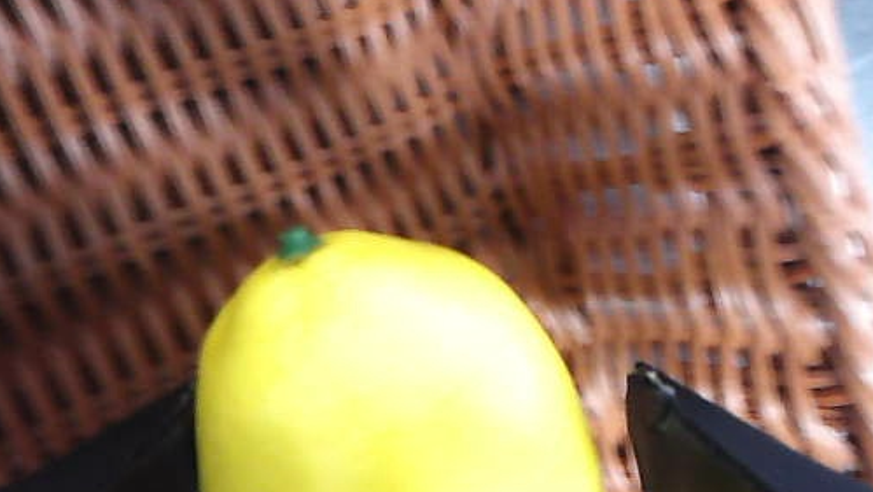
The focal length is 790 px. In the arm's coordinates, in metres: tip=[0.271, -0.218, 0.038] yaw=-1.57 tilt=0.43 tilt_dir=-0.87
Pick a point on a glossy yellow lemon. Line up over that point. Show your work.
Glossy yellow lemon: pixel (398, 459)
Spot straight below the gripper: (427, 392)
Error right in the image ≈ -0.014 m
Error up in the image ≈ 0.001 m
Image right, in the arm's axes = (cos(yaw), sin(yaw)) = (cos(-1.57), sin(-1.57)) = (0.001, -1.000)
Image up, in the arm's axes = (-sin(yaw), cos(yaw)) = (1.000, 0.001)
Move = error right * image right + error up * image up = -0.014 * (0.001, -1.000) + 0.001 * (1.000, 0.001) = (0.001, 0.014) m
Goal = tip + move = (0.271, -0.218) + (0.001, 0.014) = (0.272, -0.204) m
Distance to move = sqrt(0.001^2 + 0.014^2) = 0.014 m
Already lined up (within 0.02 m)? 0.014 < 0.02, so yes
